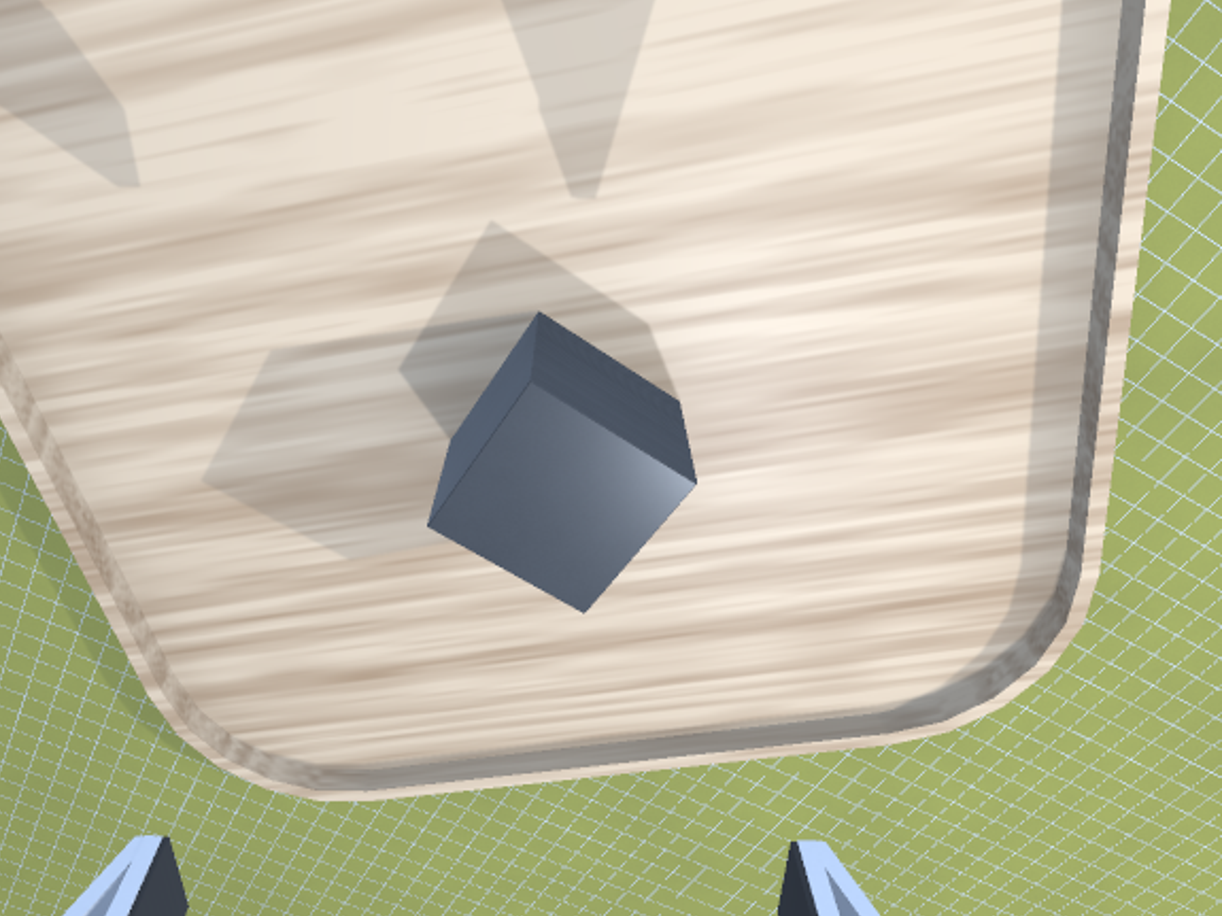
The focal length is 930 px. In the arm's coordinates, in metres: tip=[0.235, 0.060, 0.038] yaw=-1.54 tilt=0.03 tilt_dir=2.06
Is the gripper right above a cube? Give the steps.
Cube: at (564, 466)
Going straight down, the gripper lands at: (519, 523)
Error right in the picture: about 0.011 m
Error up in the picture: about 0.017 m
Picture right, in the arm's axes = (cos(yaw), sin(yaw)) = (cos(-1.54), sin(-1.54)) = (0.031, -1.000)
Picture up, in the arm's axes = (-sin(yaw), cos(yaw)) = (1.000, 0.031)
Move = error right * picture right + error up * picture up = 0.011 * (0.031, -1.000) + 0.017 * (1.000, 0.031) = (0.017, -0.010) m
Goal = tip + move = (0.235, 0.060) + (0.017, -0.010) = (0.252, 0.050) m
Distance to move = sqrt(0.017^2 + (-0.010)^2) = 0.01972 m
Lined up (within 0.02 m)? 0.01972 < 0.02, so yes
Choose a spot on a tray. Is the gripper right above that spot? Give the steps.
Tray: at (615, 171)
Going straight down, the gripper lands at: (519, 523)
Error right in the picture: about 0.022 m
Error up in the picture: about 0.074 m
Picture right, in the arm's axes = (cos(yaw), sin(yaw)) = (cos(-1.54), sin(-1.54)) = (0.031, -1.000)
Picture up, in the arm's axes = (-sin(yaw), cos(yaw)) = (1.000, 0.031)
Move = error right * picture right + error up * picture up = 0.022 * (0.031, -1.000) + 0.074 * (1.000, 0.031) = (0.075, -0.020) m
Goal = tip + move = (0.235, 0.060) + (0.075, -0.020) = (0.310, 0.040) m
Distance to move = sqrt(0.075^2 + (-0.020)^2) = 0.078 m
Lined up (within 0.02 m)? 0.078 >= 0.02, so no
